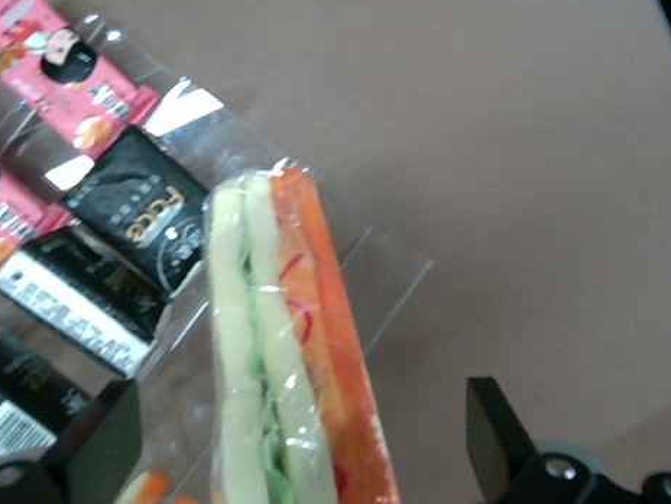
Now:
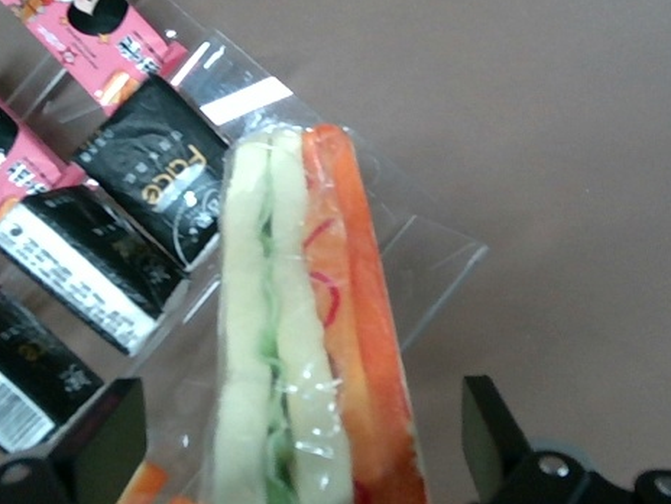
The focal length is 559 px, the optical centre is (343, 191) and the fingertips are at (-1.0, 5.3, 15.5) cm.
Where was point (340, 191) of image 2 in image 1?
[307, 229]
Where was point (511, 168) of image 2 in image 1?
[452, 181]
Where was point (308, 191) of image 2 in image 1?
[280, 230]
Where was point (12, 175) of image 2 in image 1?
out of view
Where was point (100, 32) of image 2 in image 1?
[72, 81]
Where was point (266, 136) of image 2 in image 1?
[239, 183]
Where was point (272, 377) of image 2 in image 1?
[263, 390]
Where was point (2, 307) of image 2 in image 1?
[1, 343]
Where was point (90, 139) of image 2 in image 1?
[76, 187]
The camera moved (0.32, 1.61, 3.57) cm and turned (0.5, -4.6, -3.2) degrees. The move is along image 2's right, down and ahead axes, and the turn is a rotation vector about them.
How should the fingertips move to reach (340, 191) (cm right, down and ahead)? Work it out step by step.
In image 1: (307, 229)
Lens distortion: small
Without the rotation = (307, 229) rotated by (-0.5, 4.6, 3.2) degrees = (350, 233)
Parallax in y = 233 - 191 = 42 px
Pixels from centre = 233 - 191 = 42 px
Depth = (focal length × move down - pixels from centre × move ahead) / parallax = (559 × 1.61 - 42 × 3.57) / 42 = (899.99 - 149.94) / 42 = 750.05 / 42 = 17.9 cm
Right of the camera = (x - centre x) × depth / focal length = (340 - 343) × 17.9 / 559 = -0.1 cm
Down from the camera = (y - centre y) × depth / focal length = (191 - 191) × 17.9 / 559 = 0.0 cm
Offset = (right, down, depth) - fingertips = (-0.1, 0.0, 17.9) - (-1.0, 5.3, 15.5) = (0.9, -5.3, 2.4) cm
Between the fingers? no
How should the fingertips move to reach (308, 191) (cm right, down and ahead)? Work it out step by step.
In image 1: (280, 230)
Lens distortion: small
Without the rotation = (280, 230) rotated by (-0.5, 4.6, 3.2) degrees = (323, 232)
Parallax in y = 232 - 191 = 41 px
Pixels from centre = 232 - 191 = 41 px
Depth = (focal length × move down - pixels from centre × move ahead) / parallax = (559 × 1.61 - 41 × 3.57) / 41 = (899.99 - 146.37) / 41 = 753.62 / 41 = 18.4 cm
Right of the camera = (x - centre x) × depth / focal length = (308 - 343) × 18.4 / 559 = -1.2 cm
Down from the camera = (y - centre y) × depth / focal length = (191 - 191) × 18.4 / 559 = 0.0 cm
Offset = (right, down, depth) - fingertips = (-1.2, 0.0, 18.4) - (-1.0, 5.3, 15.5) = (-0.2, -5.3, 2.9) cm
Between the fingers? no
